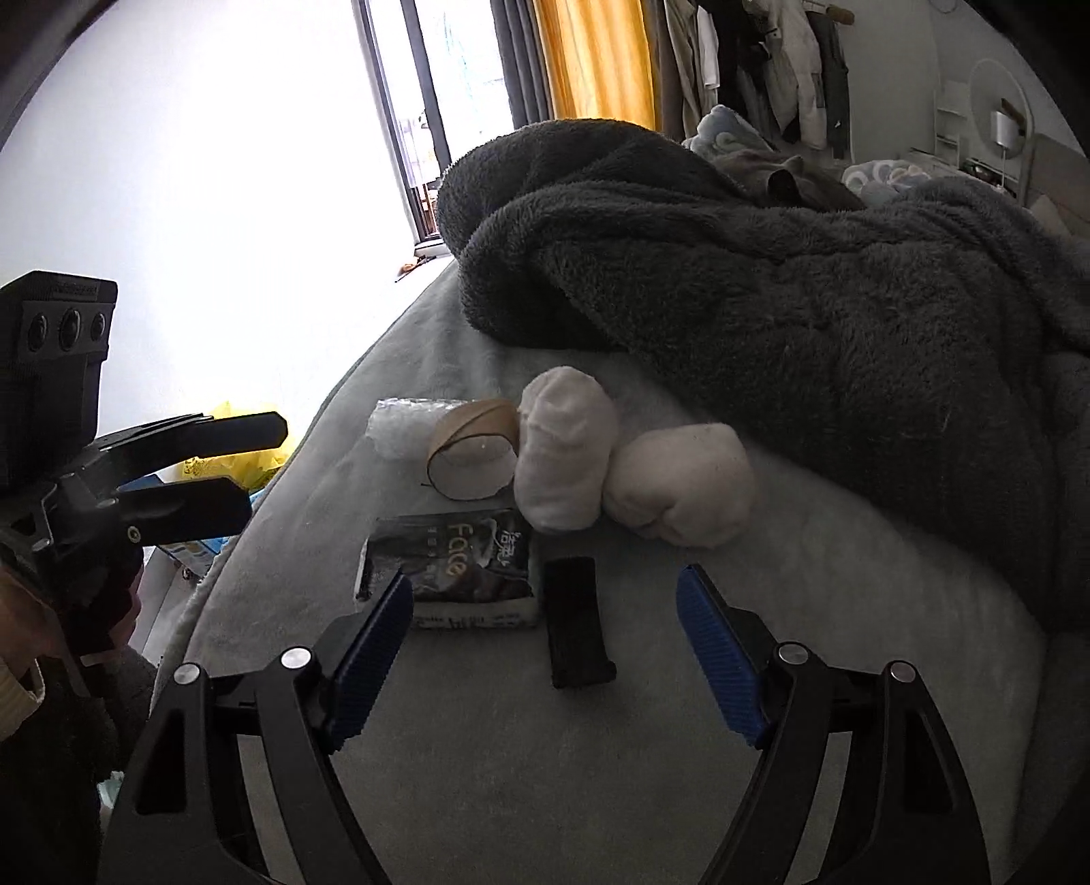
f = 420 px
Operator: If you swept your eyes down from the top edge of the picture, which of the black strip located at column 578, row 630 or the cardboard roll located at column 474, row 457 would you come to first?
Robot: The cardboard roll.
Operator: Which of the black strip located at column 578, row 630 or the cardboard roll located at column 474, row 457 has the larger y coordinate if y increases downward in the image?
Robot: The black strip.
